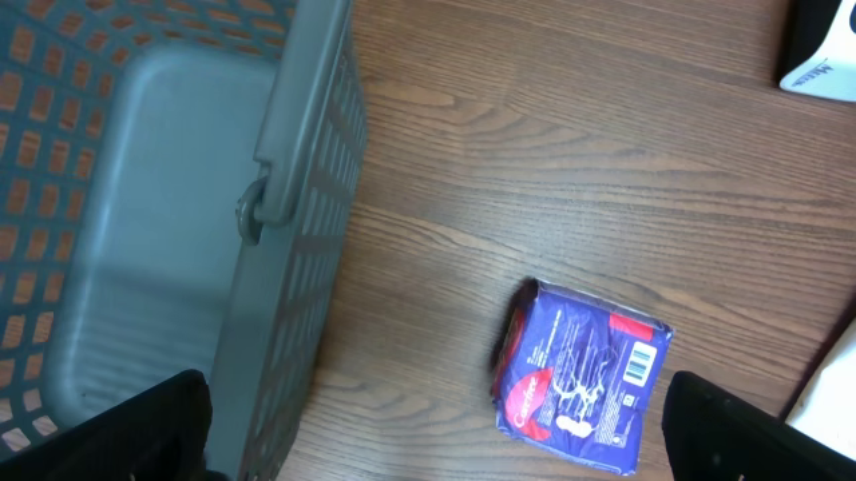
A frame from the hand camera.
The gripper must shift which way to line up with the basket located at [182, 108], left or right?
My answer: left.
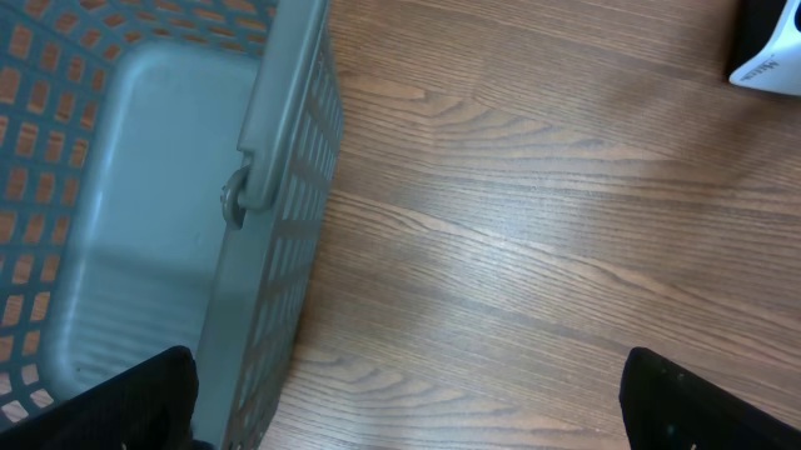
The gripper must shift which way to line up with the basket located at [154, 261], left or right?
My answer: left.
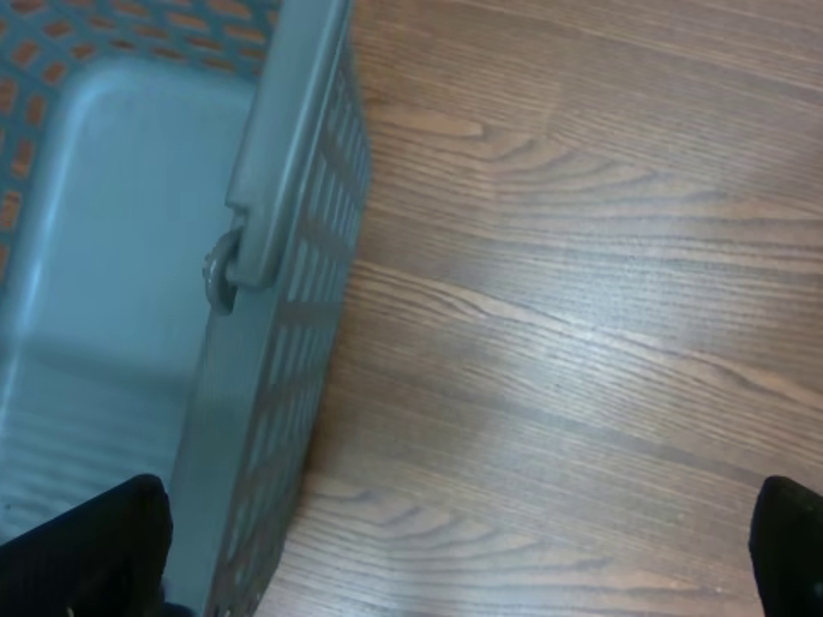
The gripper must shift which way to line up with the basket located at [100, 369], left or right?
My answer: left.
